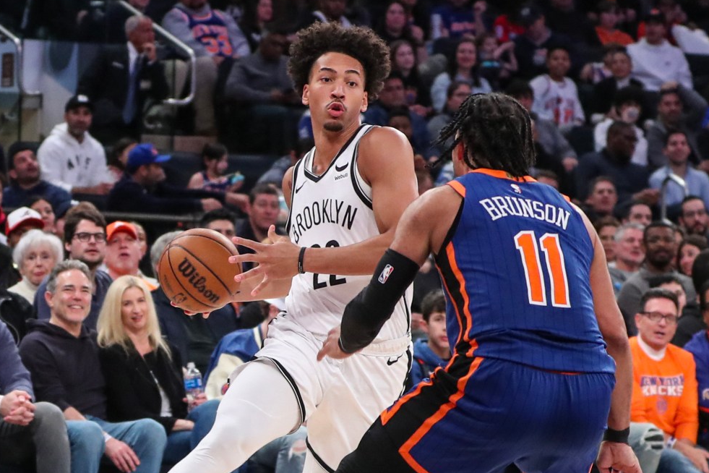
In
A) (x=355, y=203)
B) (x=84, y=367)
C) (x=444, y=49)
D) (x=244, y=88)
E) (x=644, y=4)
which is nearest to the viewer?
(x=355, y=203)

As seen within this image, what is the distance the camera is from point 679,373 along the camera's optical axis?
50.9 ft

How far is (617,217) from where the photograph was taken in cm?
2302

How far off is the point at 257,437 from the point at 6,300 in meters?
6.51

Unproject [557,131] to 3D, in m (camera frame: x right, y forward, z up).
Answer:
(2.32, 25.59, 1.20)

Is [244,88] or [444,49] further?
[444,49]

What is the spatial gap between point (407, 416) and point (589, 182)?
57.1 feet

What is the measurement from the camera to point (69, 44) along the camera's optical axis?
2162 cm

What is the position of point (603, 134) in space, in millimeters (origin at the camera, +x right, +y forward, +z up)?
(2923, 26289, 1202)

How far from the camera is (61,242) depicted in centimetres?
1590

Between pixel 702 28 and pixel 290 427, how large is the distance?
2638 cm

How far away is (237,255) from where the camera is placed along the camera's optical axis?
8572mm

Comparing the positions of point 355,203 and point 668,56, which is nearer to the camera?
point 355,203

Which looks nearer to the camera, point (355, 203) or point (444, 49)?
point (355, 203)

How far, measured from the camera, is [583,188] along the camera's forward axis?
2413 centimetres

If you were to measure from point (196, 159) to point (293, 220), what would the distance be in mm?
12769

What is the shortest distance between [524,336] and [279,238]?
6.09 feet

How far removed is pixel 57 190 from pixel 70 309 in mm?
5492

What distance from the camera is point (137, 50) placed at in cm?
2197

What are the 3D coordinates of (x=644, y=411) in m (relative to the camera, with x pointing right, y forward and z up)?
(1.96, 15.16, -1.19)

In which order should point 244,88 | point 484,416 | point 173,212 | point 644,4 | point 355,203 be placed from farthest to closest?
point 644,4
point 244,88
point 173,212
point 355,203
point 484,416

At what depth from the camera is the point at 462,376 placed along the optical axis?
698 centimetres

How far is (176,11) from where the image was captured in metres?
24.2
